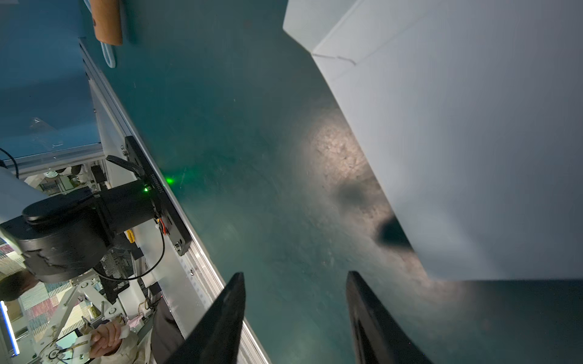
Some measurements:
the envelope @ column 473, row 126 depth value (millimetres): 69
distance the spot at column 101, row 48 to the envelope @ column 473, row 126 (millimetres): 480
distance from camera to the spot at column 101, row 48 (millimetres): 328
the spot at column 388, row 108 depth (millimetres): 84
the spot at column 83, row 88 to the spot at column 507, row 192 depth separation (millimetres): 384
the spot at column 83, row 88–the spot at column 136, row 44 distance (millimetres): 364
